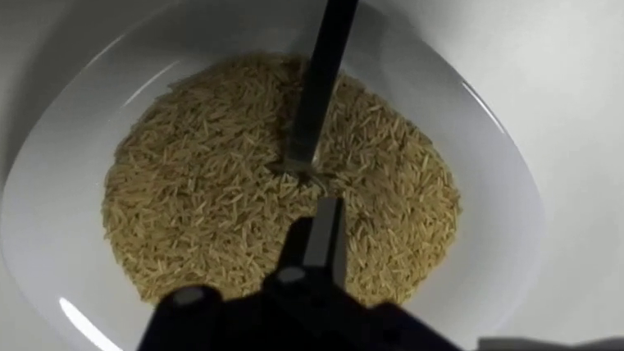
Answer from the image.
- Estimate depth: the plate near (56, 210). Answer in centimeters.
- The depth is 25.5 cm.
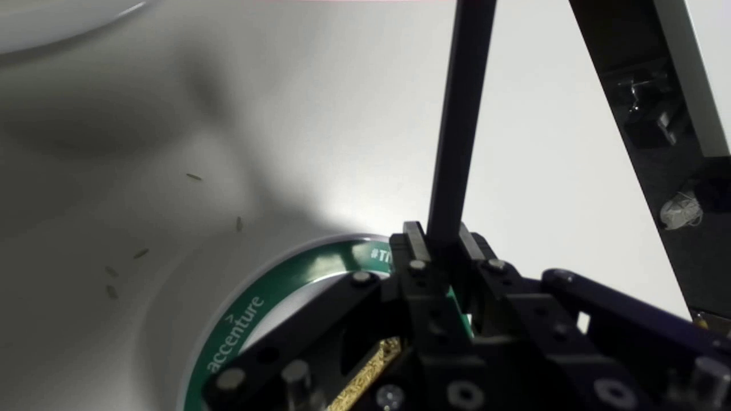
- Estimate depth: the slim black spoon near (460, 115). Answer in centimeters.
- The depth is 13.2 cm.
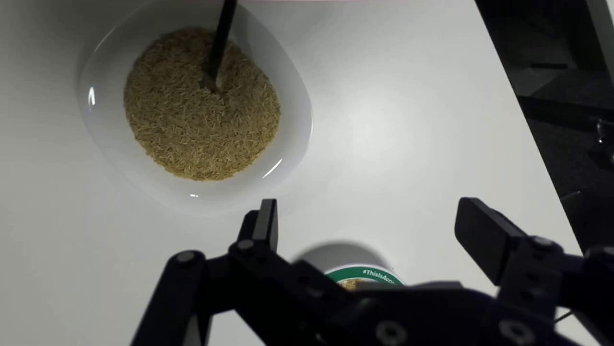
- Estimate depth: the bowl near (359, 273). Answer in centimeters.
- The depth is 40.2 cm.
